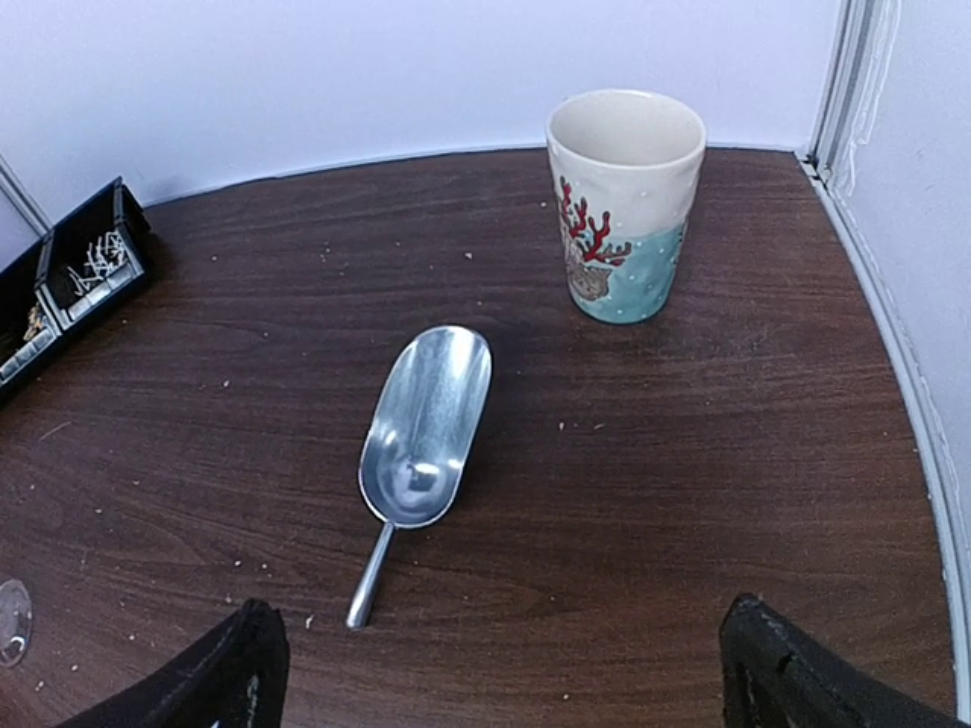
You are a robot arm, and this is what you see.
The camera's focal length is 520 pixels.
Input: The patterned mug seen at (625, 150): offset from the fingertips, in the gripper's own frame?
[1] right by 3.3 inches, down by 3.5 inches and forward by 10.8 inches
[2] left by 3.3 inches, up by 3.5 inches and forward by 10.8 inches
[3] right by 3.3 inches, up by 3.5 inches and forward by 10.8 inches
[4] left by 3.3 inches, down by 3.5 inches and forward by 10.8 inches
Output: 3
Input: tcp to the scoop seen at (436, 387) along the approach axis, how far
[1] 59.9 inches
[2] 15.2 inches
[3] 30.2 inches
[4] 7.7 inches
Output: 4
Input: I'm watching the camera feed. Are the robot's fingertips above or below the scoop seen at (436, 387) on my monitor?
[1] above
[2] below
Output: 2
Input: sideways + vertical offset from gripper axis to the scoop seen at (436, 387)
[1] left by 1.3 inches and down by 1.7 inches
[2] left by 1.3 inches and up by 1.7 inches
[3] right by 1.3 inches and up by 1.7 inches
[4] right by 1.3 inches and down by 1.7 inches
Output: 1
